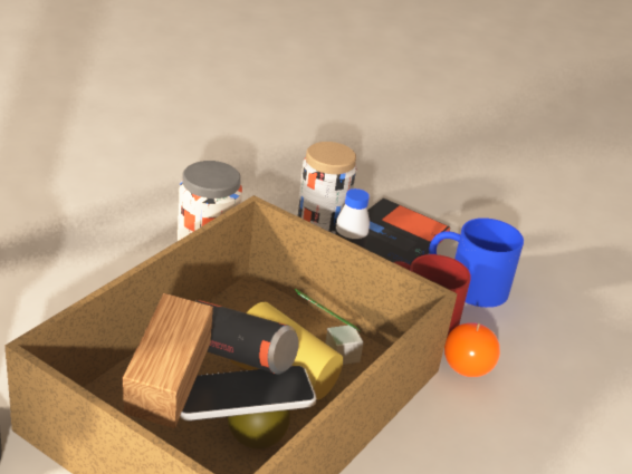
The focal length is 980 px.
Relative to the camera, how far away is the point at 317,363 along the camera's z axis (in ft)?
3.534

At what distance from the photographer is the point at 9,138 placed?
1540 mm

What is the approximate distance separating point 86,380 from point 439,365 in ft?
1.371

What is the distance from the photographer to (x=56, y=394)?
951 millimetres

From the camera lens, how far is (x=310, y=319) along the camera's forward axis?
1245 millimetres

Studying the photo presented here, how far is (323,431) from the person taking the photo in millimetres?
945

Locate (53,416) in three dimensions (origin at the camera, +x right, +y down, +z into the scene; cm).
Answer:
(-26.2, 17.9, 97.3)

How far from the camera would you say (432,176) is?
159.0 centimetres

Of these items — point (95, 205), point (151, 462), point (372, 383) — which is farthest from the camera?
point (95, 205)

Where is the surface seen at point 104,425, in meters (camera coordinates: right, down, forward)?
(-0.200, 0.178, 0.922)

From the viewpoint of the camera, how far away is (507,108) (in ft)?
6.025

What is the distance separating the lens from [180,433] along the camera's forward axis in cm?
105.8

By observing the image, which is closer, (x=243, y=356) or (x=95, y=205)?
(x=243, y=356)

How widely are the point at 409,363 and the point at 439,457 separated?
0.109 m

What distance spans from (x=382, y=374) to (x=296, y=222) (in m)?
0.271

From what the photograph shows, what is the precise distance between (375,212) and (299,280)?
0.796 feet
